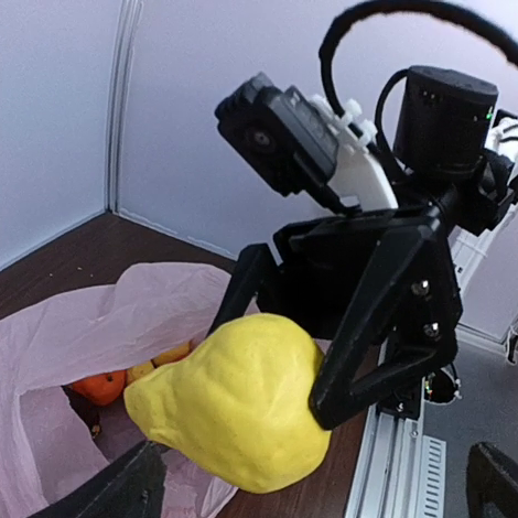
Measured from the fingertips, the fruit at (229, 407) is 1.3 inches away.
